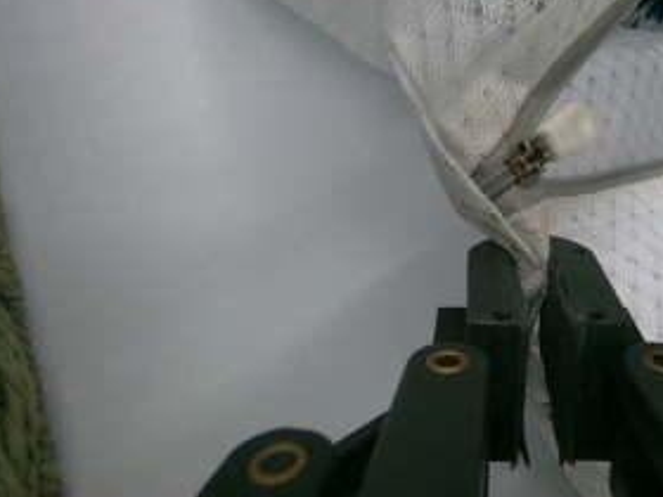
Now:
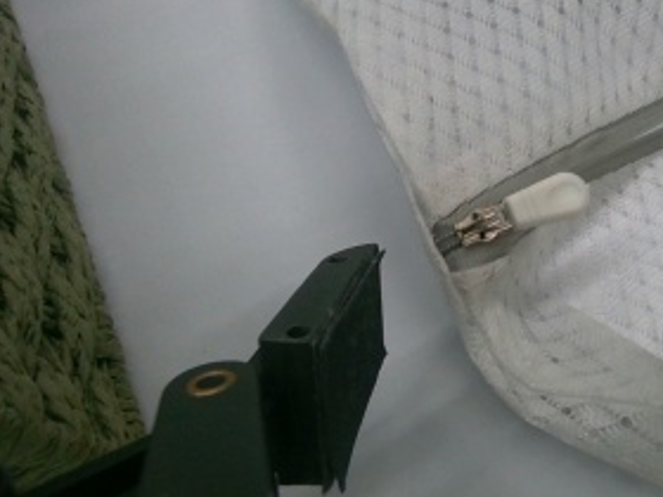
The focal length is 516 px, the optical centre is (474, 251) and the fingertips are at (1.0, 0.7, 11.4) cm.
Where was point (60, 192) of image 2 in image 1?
[4, 302]
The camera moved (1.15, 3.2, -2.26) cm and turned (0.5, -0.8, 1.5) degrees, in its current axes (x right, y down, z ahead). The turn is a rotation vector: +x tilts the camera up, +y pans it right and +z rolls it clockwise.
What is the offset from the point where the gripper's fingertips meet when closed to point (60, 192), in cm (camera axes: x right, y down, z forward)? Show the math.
In image 1: (4, 302)
Lens distortion: small
Without the rotation = (4, 302) rotated by (-0.5, 0.8, -1.5) degrees = (18, 318)
Parallax in y = 318 − 192 = 126 px
Pixels from centre = 318 − 251 = 67 px
Depth = (focal length × move down − pixels from centre × move ahead) ÷ parallax = (516 × 3.2 − 67 × (-2.26)) ÷ 126 = (1651.2 − (-151.42)) ÷ 126 = 1802.62 ÷ 126 = 14.3 cm
Right of the camera = (x − centre x) × depth ÷ focal length = (60 − 474) × 14.3 ÷ 516 = -11.5 cm
Down from the camera = (y − centre y) × depth ÷ focal length = (192 − 251) × 14.3 ÷ 516 = -1.6 cm
From the fingertips = (right, down, depth) − fingertips = (-11.5, -1.6, 14.3) − (1.0, 0.7, 11.4) = (-12.5, -2.3, 2.9) cm
Between the fingers? no
